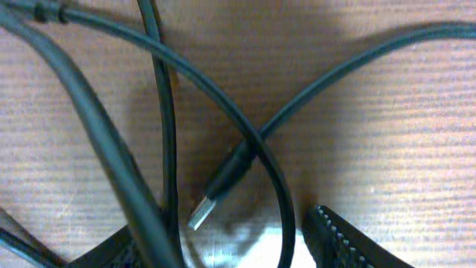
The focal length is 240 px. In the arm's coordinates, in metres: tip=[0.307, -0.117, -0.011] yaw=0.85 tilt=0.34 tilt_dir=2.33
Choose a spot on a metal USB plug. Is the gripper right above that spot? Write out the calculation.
Metal USB plug: pixel (204, 212)
Spot straight below the gripper: (237, 215)
Gap right in the image ~ -0.013 m
Gap up in the image ~ 0.002 m
Image right, in the arm's axes = (cos(yaw), sin(yaw)) = (cos(0.85), sin(0.85)) = (0.660, 0.751)
Image up, in the arm's axes = (-sin(yaw), cos(yaw)) = (-0.751, 0.660)
Move = gap right * image right + gap up * image up = -0.013 * (0.660, 0.751) + 0.002 * (-0.751, 0.660) = (-0.010, -0.008) m
Target = tip + move = (0.307, -0.117) + (-0.010, -0.008) = (0.297, -0.125) m
Length of the move = sqrt((-0.010)**2 + (-0.008)**2) = 0.013 m
Lined up (within 0.02 m)? 0.013 < 0.02, so yes
